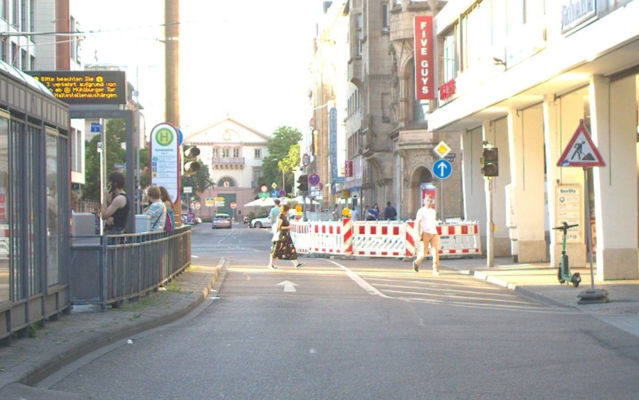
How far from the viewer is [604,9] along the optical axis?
110ft

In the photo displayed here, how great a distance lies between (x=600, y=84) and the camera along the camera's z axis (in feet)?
133

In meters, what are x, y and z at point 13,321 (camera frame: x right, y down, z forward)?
(-2.82, 1.11, 16.90)

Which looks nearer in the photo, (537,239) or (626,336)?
(626,336)

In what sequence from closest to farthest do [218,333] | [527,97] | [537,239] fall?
[218,333], [527,97], [537,239]

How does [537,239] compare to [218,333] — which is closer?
[218,333]

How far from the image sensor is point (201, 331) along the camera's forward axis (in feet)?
72.7

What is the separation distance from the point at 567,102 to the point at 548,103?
4.62m

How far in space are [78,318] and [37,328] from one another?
9.39ft

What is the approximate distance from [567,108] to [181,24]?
33.2ft

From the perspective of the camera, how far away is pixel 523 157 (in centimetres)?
5555

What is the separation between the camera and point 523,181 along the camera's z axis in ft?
182

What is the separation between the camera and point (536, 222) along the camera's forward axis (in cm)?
4962

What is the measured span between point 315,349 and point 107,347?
221 cm

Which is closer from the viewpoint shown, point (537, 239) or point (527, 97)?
point (527, 97)

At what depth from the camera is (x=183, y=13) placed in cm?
4673

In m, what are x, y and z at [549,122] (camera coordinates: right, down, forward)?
(6.20, -2.08, 49.59)

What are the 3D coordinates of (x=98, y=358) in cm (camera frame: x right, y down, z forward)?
(-216, 154, 1794)

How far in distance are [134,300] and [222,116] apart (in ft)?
73.7

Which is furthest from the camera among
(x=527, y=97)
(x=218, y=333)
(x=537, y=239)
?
(x=537, y=239)

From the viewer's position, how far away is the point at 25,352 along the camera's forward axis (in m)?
16.8

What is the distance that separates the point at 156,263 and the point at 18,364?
1040 centimetres

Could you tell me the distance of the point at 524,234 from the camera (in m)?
55.5
